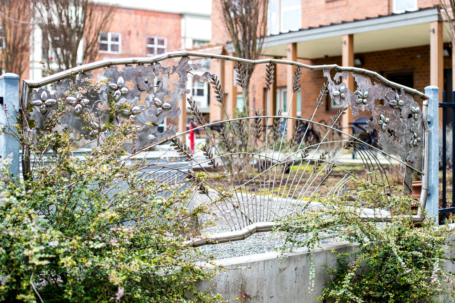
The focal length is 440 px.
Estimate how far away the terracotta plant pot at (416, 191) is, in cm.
440.2
